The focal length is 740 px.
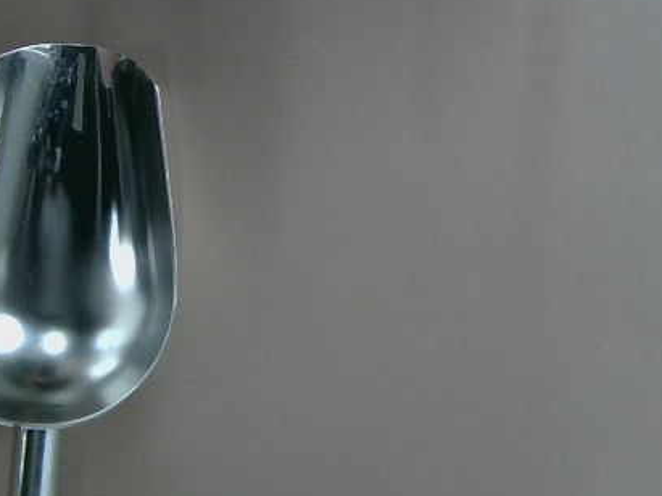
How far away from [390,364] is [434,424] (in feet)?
0.12

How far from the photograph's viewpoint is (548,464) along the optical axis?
37.1cm

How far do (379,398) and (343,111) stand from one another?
0.13m

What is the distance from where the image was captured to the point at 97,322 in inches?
11.49

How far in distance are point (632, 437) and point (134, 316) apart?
24.4 centimetres

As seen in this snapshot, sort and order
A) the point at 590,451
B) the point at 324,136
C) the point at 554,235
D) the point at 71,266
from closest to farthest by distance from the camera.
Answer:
the point at 71,266 → the point at 324,136 → the point at 554,235 → the point at 590,451

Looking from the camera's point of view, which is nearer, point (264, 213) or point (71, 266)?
point (71, 266)

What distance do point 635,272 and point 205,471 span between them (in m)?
0.22

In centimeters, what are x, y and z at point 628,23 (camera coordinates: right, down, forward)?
(13.1, -9.9, 32.6)

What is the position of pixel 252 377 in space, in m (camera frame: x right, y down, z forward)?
(-0.036, 0.059, 0.343)

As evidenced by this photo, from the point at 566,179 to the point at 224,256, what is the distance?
0.516ft

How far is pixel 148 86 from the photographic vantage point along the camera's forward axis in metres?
0.29

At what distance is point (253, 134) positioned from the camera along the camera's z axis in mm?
318

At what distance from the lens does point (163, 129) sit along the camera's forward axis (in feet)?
1.03

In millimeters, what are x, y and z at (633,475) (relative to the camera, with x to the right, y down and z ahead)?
(147, 110, 378)

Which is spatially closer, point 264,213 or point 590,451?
point 264,213

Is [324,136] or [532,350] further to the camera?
[532,350]

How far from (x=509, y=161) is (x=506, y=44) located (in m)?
0.05

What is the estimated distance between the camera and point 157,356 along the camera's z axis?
0.971 ft

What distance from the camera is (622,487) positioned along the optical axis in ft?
1.24

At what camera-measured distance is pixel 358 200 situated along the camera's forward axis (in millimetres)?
330

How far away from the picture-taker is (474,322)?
1.146ft

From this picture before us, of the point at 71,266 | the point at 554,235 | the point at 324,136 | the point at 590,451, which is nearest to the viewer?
the point at 71,266
